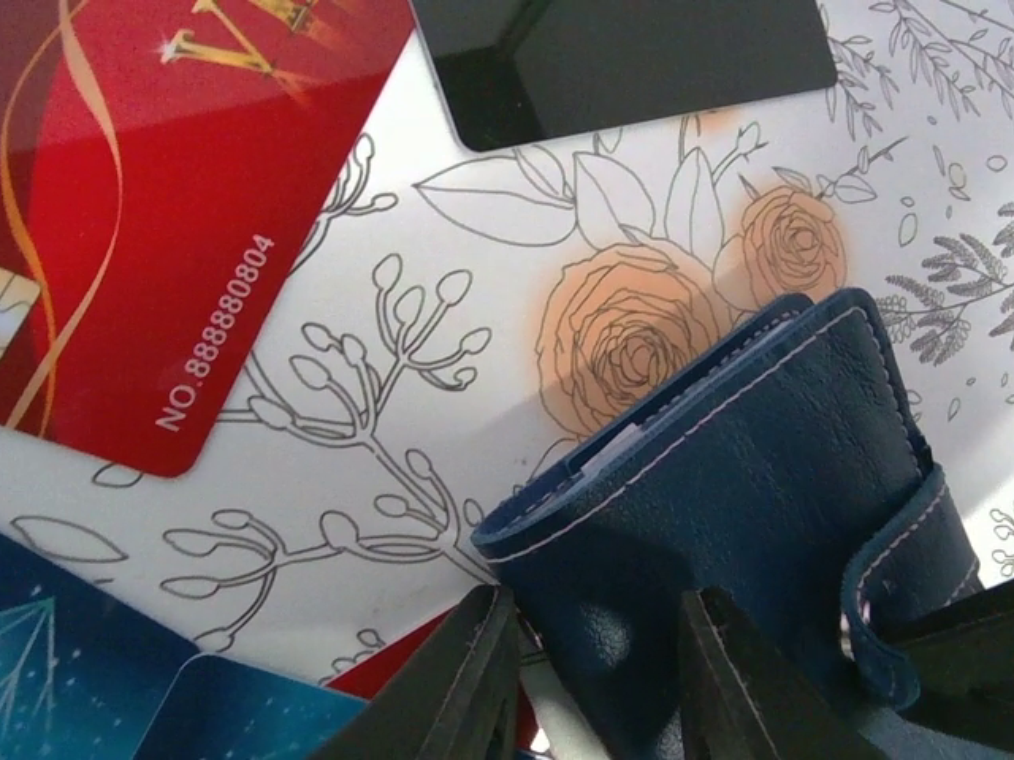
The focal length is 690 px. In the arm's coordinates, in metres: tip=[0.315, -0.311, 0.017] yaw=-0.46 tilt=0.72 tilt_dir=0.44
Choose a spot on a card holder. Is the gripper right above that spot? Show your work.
Card holder: at (753, 475)
Going straight down, the gripper lands at: (598, 624)
Error right in the image ≈ 0.026 m
Error up in the image ≈ 0.020 m
Image right, in the arm's axes = (cos(yaw), sin(yaw)) = (cos(-0.46), sin(-0.46)) = (0.896, -0.444)
Image up, in the arm's axes = (-sin(yaw), cos(yaw)) = (0.444, 0.896)
Move = error right × image right + error up × image up = 0.026 × (0.896, -0.444) + 0.020 × (0.444, 0.896) = (0.032, 0.006) m
Target = tip + move = (0.315, -0.311) + (0.032, 0.006) = (0.347, -0.305) m
Distance to move = √(0.032² + 0.006²) = 0.033 m
Lined up (within 0.02 m)? 0.033 ≥ 0.02, so no
